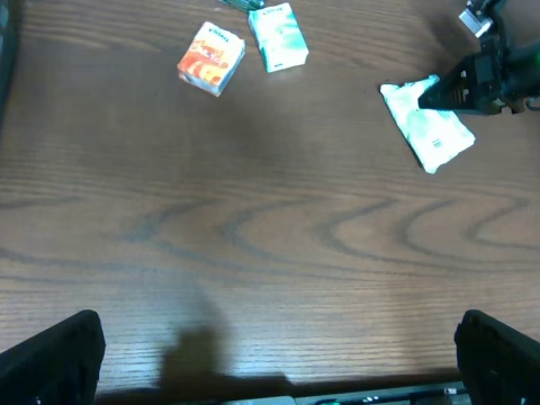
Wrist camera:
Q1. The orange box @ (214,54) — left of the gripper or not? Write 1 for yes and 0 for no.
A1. 1

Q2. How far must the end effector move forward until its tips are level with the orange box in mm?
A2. About 380 millimeters.

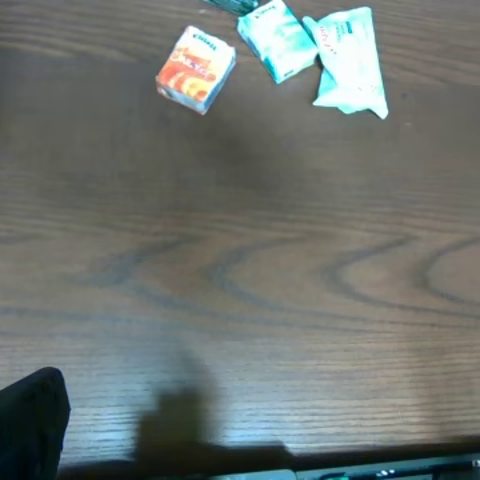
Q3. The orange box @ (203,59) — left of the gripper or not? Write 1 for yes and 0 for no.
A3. 1

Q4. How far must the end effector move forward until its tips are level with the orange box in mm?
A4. About 385 millimeters.

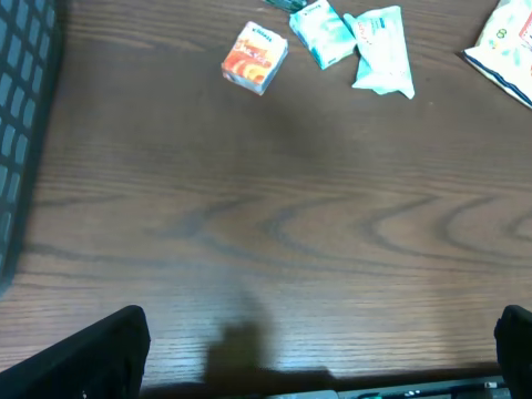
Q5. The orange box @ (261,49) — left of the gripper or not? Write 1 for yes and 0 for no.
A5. 1

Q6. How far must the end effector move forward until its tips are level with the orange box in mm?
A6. About 385 millimeters.

